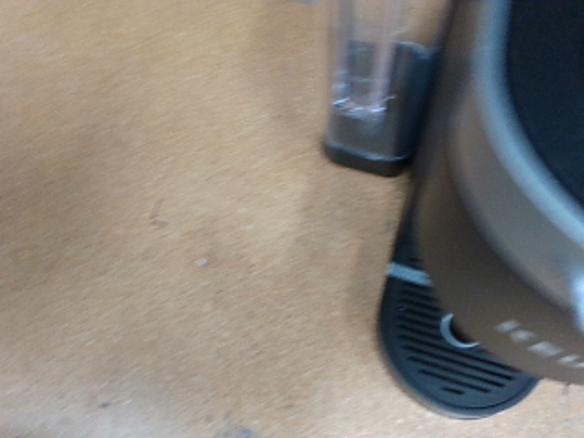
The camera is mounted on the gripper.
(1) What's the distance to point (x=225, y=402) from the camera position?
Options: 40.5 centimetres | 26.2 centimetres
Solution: 40.5 centimetres
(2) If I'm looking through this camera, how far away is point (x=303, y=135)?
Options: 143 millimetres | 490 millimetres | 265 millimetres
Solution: 490 millimetres
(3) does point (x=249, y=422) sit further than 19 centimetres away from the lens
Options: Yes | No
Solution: Yes
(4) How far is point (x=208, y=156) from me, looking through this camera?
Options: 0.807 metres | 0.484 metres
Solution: 0.484 metres
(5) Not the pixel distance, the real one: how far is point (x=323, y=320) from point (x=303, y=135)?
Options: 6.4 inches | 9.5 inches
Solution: 6.4 inches
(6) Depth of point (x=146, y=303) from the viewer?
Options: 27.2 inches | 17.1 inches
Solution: 17.1 inches
